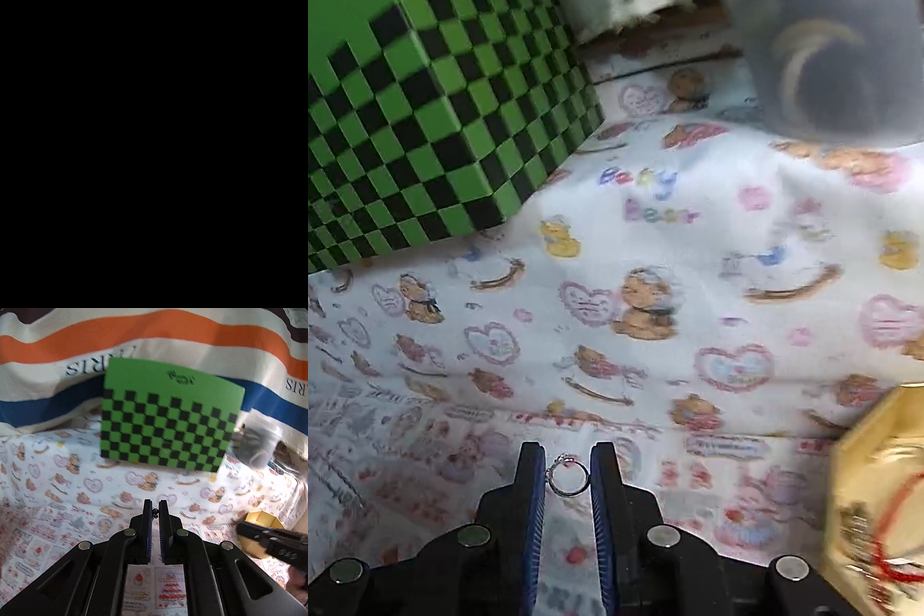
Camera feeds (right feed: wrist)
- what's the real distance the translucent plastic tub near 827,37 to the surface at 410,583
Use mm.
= 184
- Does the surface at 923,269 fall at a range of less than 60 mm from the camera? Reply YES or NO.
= NO
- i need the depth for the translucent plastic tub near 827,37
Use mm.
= 105
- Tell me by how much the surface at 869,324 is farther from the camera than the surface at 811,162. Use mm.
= 27
